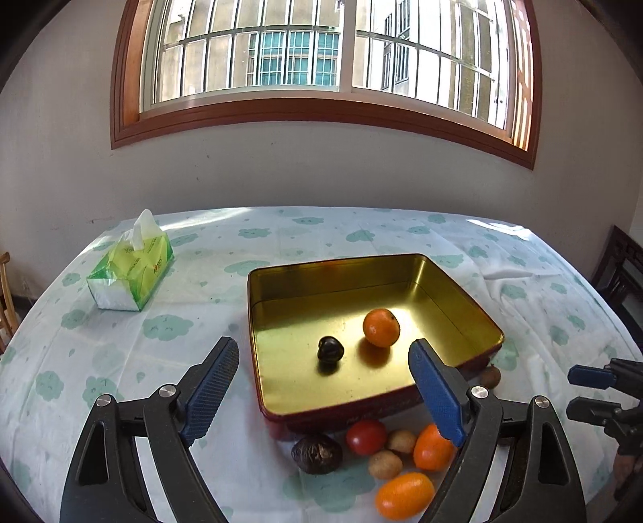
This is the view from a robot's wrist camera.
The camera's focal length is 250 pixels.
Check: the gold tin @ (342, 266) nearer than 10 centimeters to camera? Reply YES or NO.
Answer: NO
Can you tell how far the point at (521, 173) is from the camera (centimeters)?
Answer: 67.1 centimeters
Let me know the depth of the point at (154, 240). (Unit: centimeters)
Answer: 30.3 centimeters
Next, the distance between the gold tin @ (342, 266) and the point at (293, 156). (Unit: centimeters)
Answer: 46.0 centimeters
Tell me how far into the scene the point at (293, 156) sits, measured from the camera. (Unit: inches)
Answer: 24.6 inches
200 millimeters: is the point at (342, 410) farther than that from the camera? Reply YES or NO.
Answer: NO
